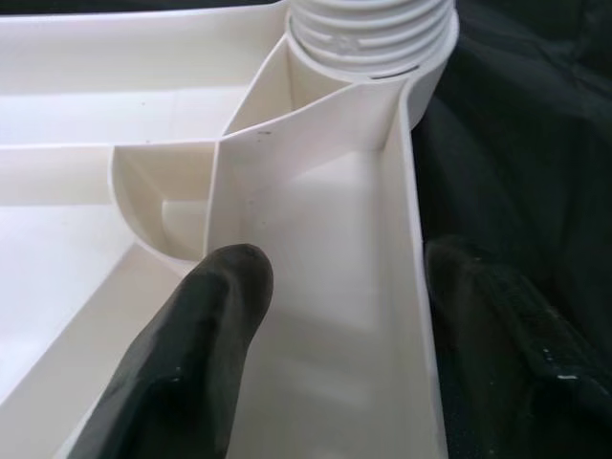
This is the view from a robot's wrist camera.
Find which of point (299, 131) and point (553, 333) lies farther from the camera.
point (299, 131)
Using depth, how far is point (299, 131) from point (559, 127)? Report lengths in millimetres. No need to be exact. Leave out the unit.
125
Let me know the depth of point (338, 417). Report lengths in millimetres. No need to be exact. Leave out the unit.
124
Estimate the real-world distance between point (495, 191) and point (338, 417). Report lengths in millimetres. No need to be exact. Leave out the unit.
118
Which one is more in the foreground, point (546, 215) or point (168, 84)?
point (546, 215)
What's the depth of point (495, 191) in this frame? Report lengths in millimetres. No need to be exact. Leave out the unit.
172
